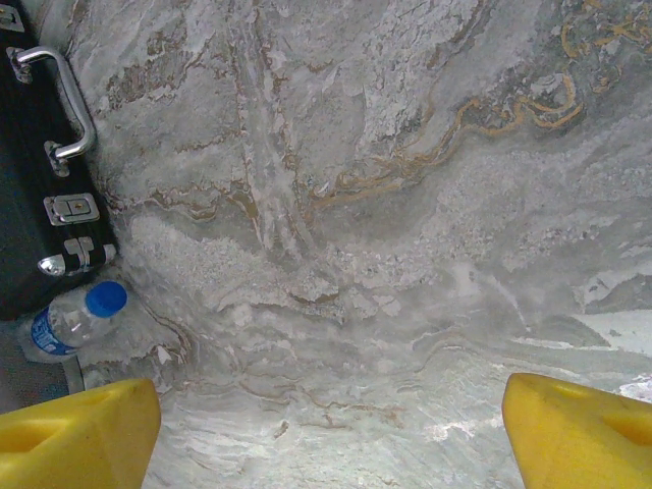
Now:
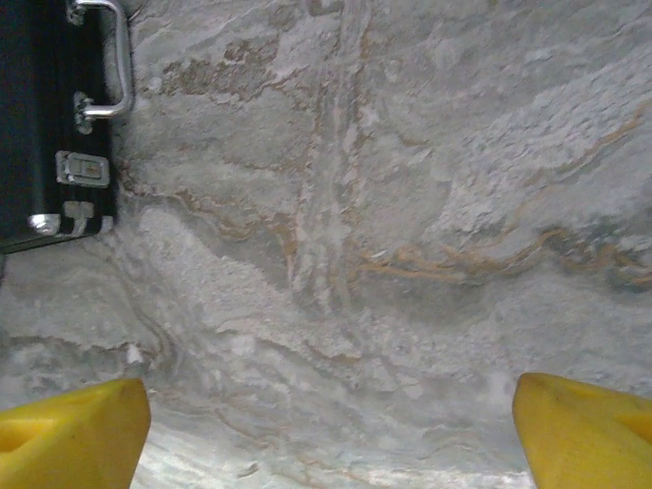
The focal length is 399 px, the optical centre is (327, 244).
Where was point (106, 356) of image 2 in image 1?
[143, 364]
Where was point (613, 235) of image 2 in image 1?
[523, 85]
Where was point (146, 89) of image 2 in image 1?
[99, 110]
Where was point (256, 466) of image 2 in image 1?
[285, 423]
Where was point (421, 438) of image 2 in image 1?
[412, 351]
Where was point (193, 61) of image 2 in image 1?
[125, 69]
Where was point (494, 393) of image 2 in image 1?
[462, 285]
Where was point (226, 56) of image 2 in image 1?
[149, 53]
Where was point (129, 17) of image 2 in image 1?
[66, 52]
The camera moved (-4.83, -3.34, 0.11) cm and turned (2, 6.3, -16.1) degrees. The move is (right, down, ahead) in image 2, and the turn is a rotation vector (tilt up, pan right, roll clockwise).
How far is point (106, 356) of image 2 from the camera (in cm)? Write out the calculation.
In image 1: (143, 364)
Lens distortion: small
Without the rotation = (143, 364) rotated by (-2, -6.3, 16.1) degrees = (54, 321)
Shift in x = 54 - 106 = -52 px
Pixels from centre = 54 - 327 = -273 px
Depth = (focal length * move right - pixels from centre * move ahead) / shift = (399 * (-4.83) - (-273) * 0.11) / (-52) = (-1927.17 - (-30.03)) / (-52) = -1897.14 / (-52) = 36.5 cm
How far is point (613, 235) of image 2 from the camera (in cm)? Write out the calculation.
In image 1: (523, 85)
Lens distortion: small
Without the rotation = (523, 85) rotated by (-2, -6.3, 16.1) degrees = (502, 159)
Shift in x = 502 - 613 = -111 px
Pixels from centre = 502 - 327 = 175 px
Depth = (focal length * move right - pixels from centre * move ahead) / shift = (399 * (-4.83) - 175 * 0.11) / (-111) = (-1927.17 - 19.25) / (-111) = -1946.42 / (-111) = 17.5 cm
